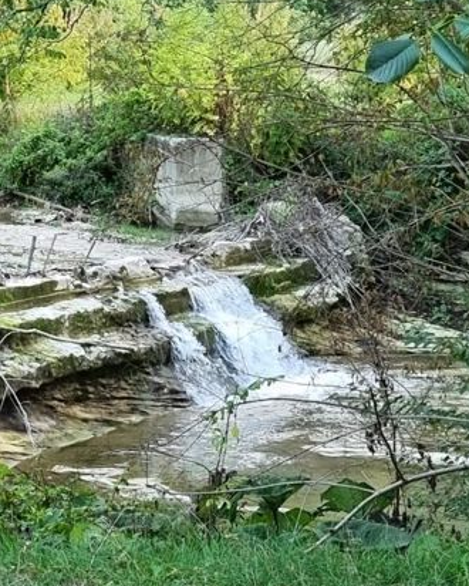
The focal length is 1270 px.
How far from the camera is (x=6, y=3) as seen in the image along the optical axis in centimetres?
584

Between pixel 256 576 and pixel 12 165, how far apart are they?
15.2m

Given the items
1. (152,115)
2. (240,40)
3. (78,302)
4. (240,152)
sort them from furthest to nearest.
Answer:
(152,115), (78,302), (240,40), (240,152)

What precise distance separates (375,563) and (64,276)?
7817mm

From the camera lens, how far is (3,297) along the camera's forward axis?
435 inches

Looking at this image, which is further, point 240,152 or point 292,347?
point 292,347

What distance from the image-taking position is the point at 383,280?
6.85m

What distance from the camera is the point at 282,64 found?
6.65 m

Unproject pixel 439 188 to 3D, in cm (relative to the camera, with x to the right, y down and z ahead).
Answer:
(103, -52, 637)

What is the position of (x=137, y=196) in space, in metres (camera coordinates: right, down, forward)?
(-1.13, -1.12, 14.78)

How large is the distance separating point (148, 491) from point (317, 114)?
2831 millimetres

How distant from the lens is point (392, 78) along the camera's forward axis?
216 cm

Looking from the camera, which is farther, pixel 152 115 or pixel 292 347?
pixel 152 115

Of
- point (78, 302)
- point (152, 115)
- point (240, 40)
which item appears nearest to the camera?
point (240, 40)

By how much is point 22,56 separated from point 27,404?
4.64 metres

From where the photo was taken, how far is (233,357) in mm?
12296

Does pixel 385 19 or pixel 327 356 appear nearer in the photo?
pixel 385 19

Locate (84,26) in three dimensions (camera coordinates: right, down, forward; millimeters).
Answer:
(-2395, -4240, 20043)

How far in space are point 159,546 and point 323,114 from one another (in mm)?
2500

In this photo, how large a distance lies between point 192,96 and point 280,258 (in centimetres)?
385

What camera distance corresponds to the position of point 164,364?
11652 millimetres

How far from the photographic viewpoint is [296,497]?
26.5 feet

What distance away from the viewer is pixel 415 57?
7.23ft
